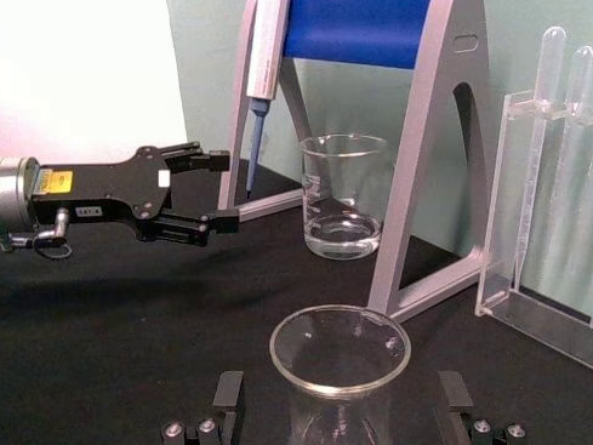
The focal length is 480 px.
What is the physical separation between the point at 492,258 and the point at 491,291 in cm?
3.2

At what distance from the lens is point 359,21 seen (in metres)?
0.404

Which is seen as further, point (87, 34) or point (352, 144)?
point (87, 34)

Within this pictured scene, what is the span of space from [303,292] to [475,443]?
32.3 centimetres

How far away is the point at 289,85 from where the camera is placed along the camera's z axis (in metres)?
0.580

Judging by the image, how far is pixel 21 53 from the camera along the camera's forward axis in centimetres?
88.9

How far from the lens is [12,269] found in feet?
1.692

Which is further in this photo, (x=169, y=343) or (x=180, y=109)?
(x=180, y=109)

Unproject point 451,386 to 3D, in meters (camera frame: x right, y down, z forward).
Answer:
(0.049, 0.052, 0.148)

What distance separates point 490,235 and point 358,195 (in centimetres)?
14.8

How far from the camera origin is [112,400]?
33.3 centimetres

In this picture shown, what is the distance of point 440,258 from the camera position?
1.641 feet

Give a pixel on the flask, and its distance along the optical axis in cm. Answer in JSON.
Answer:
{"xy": [340, 410], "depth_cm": 13.8}

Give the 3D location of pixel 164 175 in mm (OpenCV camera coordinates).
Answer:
(-102, -37, 378)

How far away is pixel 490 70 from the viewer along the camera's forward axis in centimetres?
41.9

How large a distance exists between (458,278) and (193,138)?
29.93 inches

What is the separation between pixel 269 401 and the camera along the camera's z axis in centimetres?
32.4

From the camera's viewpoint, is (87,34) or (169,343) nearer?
(169,343)
